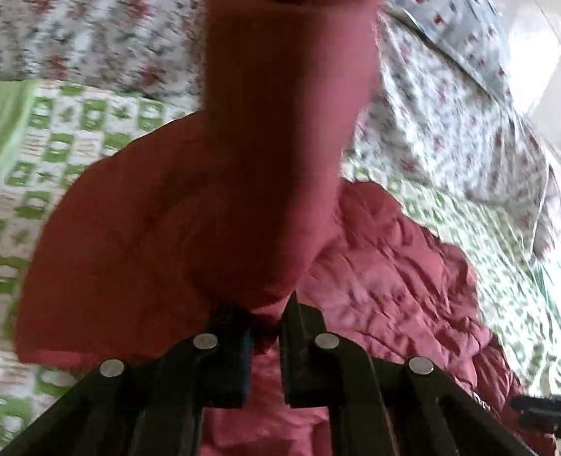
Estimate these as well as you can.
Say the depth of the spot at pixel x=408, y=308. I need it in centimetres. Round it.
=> 31 centimetres
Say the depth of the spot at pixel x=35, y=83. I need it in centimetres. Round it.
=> 29 centimetres
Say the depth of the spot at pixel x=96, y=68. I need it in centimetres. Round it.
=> 32 centimetres
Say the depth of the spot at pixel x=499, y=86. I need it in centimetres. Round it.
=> 52 centimetres
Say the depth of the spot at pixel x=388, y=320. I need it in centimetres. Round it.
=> 28 centimetres
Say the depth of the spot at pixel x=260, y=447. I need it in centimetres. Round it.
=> 17 centimetres
